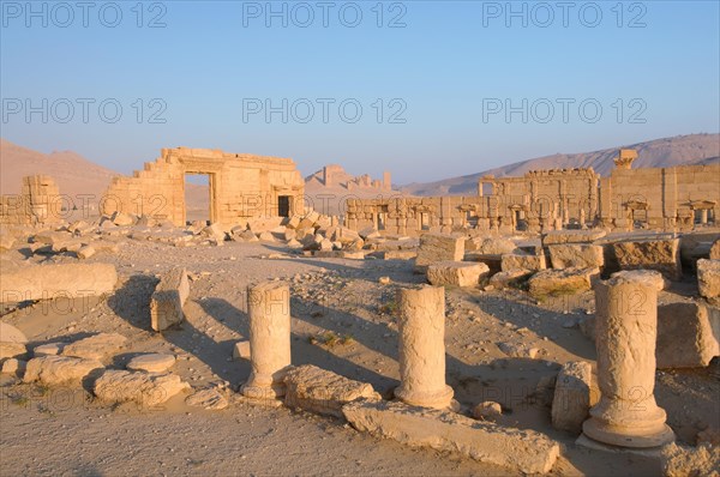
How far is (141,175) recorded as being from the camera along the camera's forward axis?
867 inches

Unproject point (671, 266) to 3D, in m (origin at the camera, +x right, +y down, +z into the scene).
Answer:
(4.64, 0.42, 8.79)

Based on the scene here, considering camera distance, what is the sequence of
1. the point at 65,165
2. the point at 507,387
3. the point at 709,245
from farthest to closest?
1. the point at 65,165
2. the point at 709,245
3. the point at 507,387

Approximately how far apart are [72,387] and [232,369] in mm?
1891

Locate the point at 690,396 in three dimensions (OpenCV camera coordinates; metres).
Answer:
(3.52, 1.68, 6.28)

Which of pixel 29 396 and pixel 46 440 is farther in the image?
pixel 29 396

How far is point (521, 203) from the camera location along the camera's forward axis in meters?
26.0

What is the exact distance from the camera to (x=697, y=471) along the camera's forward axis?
169 inches

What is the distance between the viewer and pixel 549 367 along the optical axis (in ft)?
23.3

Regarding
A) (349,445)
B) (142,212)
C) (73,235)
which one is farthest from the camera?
(142,212)

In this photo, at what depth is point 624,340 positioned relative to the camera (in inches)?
221

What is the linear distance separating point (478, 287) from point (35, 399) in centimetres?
630

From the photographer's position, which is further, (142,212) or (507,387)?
(142,212)

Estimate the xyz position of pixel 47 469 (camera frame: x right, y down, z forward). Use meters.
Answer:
(-2.63, 1.94, 4.96)

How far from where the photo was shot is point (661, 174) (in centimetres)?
2203

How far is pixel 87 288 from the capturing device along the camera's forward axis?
1017 centimetres

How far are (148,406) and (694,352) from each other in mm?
6079

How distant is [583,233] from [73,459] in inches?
341

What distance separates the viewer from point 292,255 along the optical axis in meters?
15.6

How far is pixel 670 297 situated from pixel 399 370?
3.96m

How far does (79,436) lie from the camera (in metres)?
5.68

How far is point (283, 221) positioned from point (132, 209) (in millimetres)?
5756
